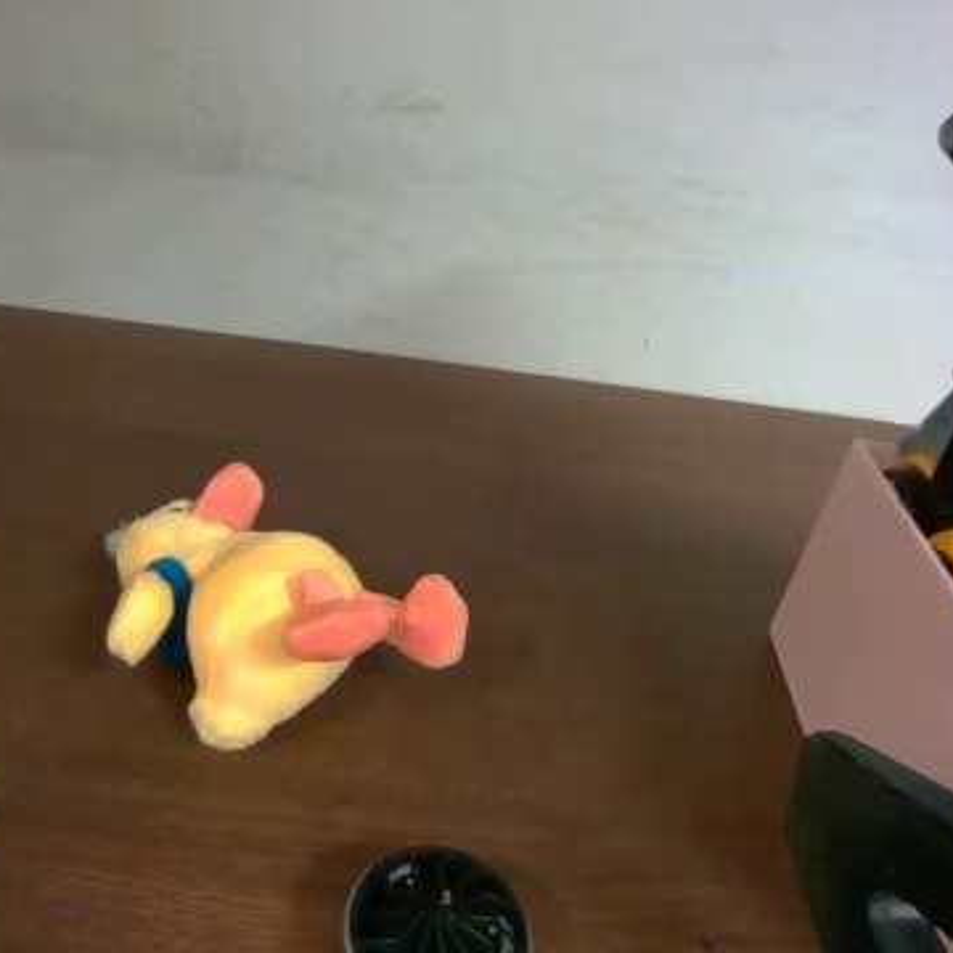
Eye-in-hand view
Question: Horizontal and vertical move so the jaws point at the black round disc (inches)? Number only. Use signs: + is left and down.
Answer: (-0.6, +5.6)

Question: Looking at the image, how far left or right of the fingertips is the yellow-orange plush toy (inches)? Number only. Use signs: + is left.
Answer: +1.8

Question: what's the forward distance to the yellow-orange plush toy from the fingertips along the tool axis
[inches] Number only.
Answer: 7.0

